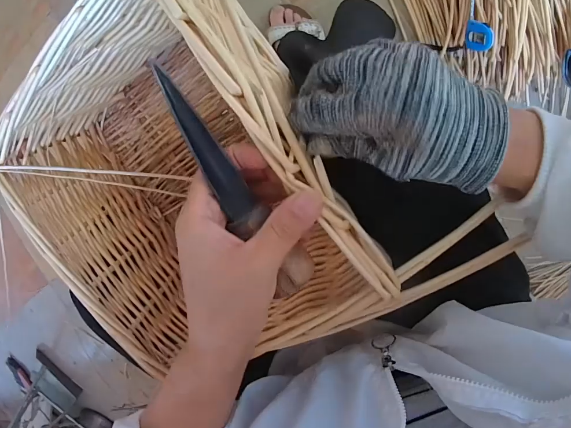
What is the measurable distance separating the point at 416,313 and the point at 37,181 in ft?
1.250

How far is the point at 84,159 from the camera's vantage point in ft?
1.180

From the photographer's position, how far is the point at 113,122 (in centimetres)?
38.9

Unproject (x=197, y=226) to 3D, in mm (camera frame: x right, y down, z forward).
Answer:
(-48, 7, 189)

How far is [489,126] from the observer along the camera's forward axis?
15.0cm

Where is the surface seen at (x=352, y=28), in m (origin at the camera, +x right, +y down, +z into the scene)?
(0.075, -0.217, 0.370)

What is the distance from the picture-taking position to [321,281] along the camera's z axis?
0.940ft

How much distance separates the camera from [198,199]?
19.7 cm

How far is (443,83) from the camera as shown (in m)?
0.150

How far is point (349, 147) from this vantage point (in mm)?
187

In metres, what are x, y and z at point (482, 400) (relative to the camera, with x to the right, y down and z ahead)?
(0.112, 0.115, 0.166)

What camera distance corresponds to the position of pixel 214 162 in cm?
20.2

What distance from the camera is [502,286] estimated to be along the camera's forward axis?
0.284m

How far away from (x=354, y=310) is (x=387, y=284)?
0.030 m

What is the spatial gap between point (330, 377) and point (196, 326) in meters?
0.131
